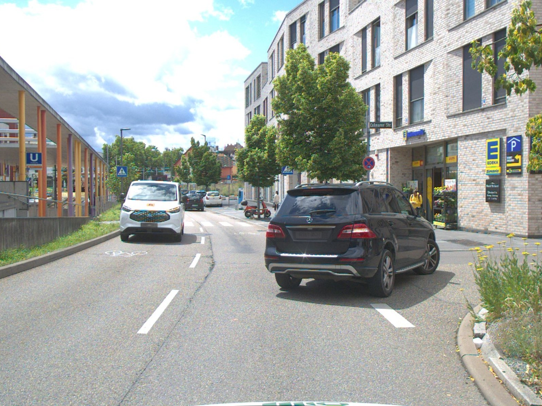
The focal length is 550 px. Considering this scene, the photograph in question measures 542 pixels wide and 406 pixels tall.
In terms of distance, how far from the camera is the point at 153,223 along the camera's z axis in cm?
1738

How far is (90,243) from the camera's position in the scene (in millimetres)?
15432

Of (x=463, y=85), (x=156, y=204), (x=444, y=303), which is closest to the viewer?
(x=444, y=303)

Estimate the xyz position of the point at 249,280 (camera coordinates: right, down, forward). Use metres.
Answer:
(-0.40, 1.39, 10.32)

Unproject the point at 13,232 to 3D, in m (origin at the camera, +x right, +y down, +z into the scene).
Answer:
(-5.72, 0.64, 12.22)

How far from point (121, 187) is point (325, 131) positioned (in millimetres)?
26232

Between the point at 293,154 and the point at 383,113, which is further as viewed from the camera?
the point at 383,113

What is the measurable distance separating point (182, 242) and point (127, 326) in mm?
11455

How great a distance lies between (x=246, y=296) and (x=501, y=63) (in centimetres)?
554

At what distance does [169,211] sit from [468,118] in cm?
1205

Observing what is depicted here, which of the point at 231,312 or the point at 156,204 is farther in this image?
the point at 156,204

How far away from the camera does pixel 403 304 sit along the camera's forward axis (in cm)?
790

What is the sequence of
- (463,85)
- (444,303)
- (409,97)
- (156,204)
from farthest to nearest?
(409,97) > (463,85) > (156,204) > (444,303)

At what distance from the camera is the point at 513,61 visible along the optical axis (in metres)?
4.02

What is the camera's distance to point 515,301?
20.8 feet

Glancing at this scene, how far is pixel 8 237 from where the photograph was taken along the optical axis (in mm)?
11928

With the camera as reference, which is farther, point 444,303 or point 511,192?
point 511,192

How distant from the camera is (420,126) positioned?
24878 mm

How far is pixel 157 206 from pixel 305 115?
573 centimetres

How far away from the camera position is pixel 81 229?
70.6ft

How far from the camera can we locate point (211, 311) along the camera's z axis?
7.52m

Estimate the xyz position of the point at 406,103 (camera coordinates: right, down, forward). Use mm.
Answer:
(6540, -4603, 26339)

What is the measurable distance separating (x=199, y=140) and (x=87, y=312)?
2129 inches
